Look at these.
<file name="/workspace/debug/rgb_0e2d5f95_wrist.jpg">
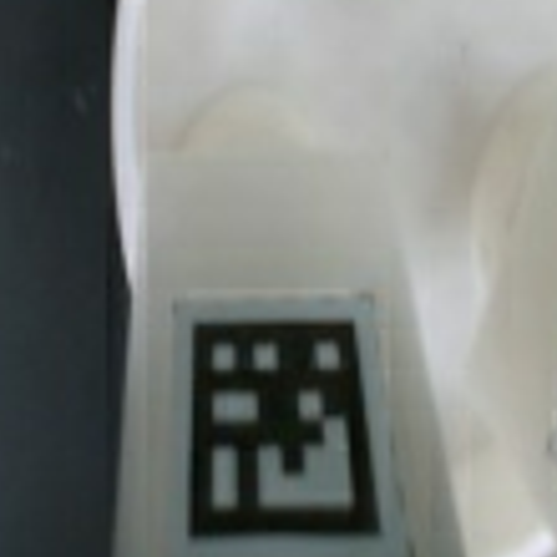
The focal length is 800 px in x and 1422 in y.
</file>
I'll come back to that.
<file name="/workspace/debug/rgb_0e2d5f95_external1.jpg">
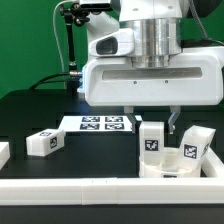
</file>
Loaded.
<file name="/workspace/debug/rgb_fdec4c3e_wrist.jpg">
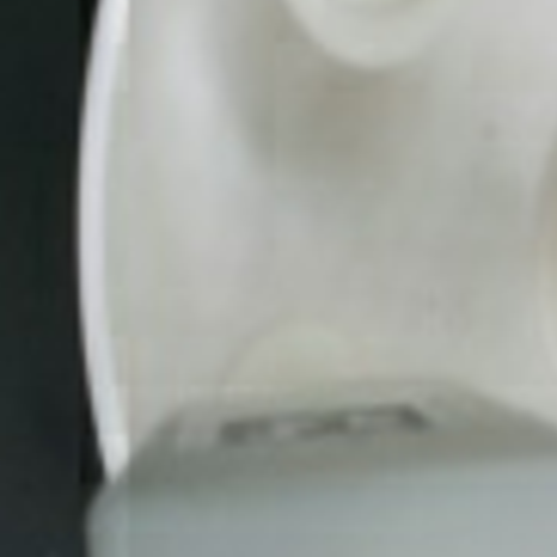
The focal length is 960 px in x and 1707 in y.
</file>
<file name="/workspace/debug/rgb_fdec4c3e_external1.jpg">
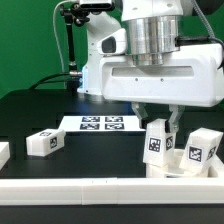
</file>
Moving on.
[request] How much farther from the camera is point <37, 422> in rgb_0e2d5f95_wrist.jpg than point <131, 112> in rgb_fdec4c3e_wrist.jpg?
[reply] 0.024 m
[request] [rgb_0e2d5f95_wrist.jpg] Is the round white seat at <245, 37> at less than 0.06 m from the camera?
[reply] no
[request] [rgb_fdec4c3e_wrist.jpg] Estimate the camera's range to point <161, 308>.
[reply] 0.144 m
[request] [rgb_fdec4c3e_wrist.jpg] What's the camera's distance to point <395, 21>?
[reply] 0.143 m
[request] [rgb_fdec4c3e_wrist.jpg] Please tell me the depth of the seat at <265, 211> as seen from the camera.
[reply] 0.145 m
